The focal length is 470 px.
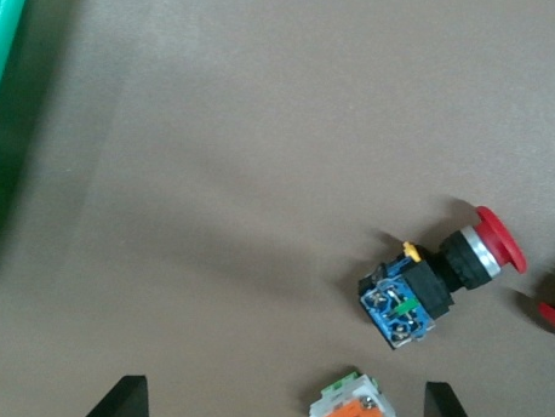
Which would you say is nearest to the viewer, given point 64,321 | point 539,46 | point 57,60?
point 539,46

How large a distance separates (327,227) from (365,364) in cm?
8.2

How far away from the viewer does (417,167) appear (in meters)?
0.24

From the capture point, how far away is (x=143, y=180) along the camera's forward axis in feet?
0.84

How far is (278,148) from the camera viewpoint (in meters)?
0.24

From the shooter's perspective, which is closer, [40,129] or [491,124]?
[491,124]

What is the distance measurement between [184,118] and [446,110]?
133 mm

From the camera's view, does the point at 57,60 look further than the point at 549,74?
Yes

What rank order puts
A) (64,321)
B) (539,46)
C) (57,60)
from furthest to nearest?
(64,321) > (57,60) > (539,46)

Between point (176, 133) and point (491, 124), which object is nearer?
point (491, 124)

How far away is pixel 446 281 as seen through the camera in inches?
8.64

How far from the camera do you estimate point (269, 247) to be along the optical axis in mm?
254

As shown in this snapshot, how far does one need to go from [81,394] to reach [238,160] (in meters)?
0.17

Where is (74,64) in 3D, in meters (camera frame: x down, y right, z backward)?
(-0.073, -0.102, -0.250)

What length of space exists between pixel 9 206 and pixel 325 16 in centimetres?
19.6

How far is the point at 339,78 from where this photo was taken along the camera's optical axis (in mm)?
235

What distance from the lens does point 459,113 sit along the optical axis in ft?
0.76

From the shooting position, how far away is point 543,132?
0.745 feet

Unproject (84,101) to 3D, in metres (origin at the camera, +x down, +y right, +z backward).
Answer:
(-0.055, -0.099, -0.252)

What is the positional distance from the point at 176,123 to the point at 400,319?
15.1 centimetres

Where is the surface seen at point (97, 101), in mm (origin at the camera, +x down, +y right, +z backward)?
(-55, -92, -251)

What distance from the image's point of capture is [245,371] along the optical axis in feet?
0.88

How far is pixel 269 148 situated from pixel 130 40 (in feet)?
0.29
